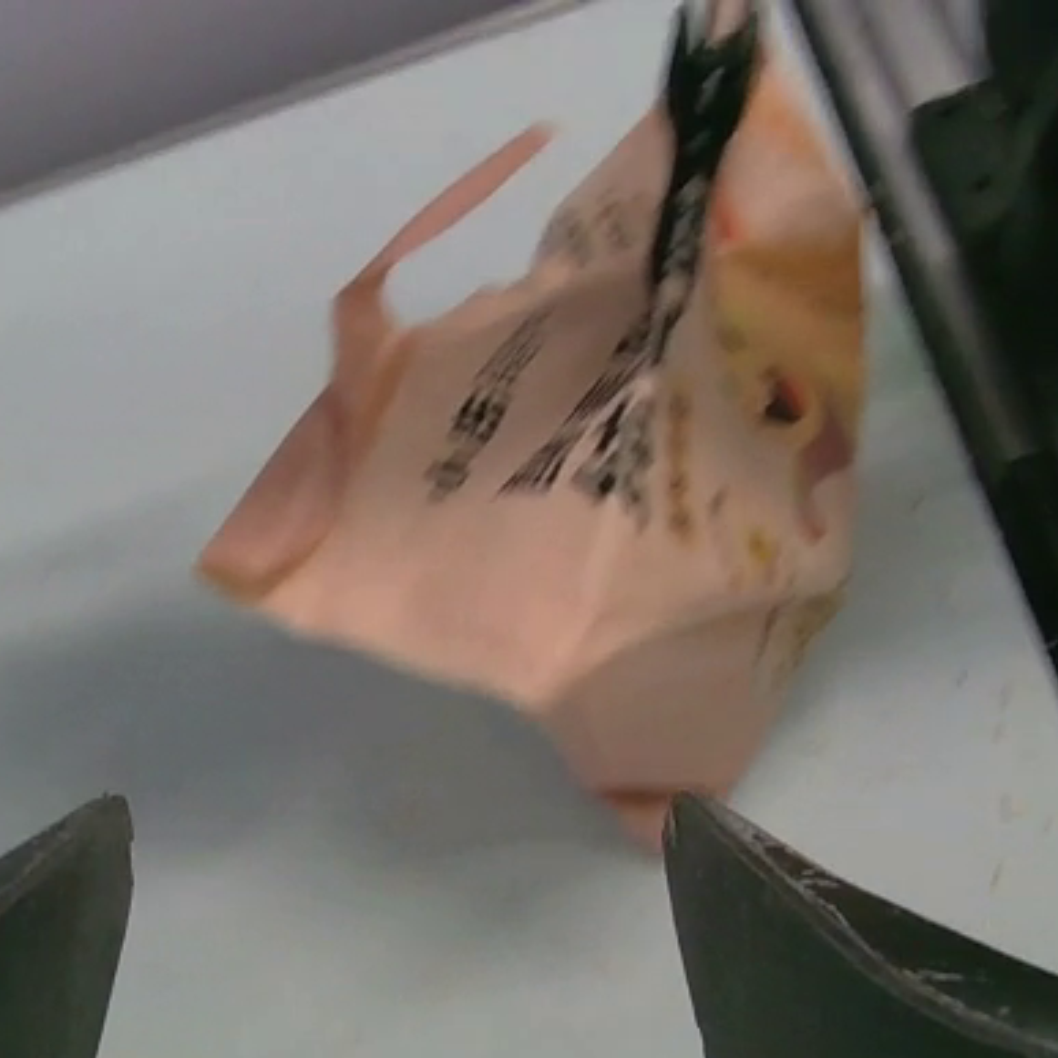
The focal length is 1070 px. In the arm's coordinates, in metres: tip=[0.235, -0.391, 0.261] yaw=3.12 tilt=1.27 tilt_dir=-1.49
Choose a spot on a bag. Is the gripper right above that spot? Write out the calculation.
Bag: pixel (567, 498)
Going straight down, the gripper lands at: (614, 963)
Offset right in the picture ≈ 0.014 m (measured in the arm's xy plane; from this camera angle, the point appears left of the landing spot)
Offset up in the picture ≈ 0.098 m
Picture right, in the arm's axes = (cos(yaw), sin(yaw)) = (cos(3.12), sin(3.12)) = (-1.000, 0.022)
Picture up, in the arm's axes = (-sin(yaw), cos(yaw)) = (-0.022, -1.000)
Move = offset right × picture right + offset up × picture up = 0.014 × (-1.000, 0.022) + 0.098 × (-0.022, -1.000) = (-0.016, -0.098) m
New position = tip + move = (0.235, -0.391) + (-0.016, -0.098) = (0.219, -0.489) m
Length of the move = √((-0.016)² + (-0.098)²) = 0.099 m
Lined up (within 0.02 m)? 0.099 ≥ 0.02, so no
